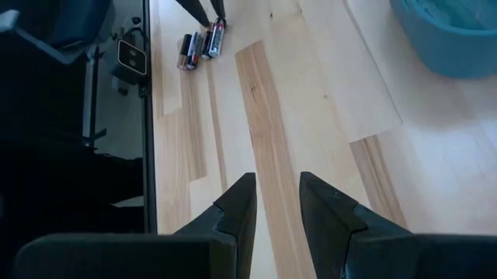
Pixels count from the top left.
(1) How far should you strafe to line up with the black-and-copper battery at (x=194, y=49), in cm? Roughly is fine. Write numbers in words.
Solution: Left nine centimetres.
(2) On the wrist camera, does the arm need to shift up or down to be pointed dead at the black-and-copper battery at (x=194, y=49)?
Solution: Up.
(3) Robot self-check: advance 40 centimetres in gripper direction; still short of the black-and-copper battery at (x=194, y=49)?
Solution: No.
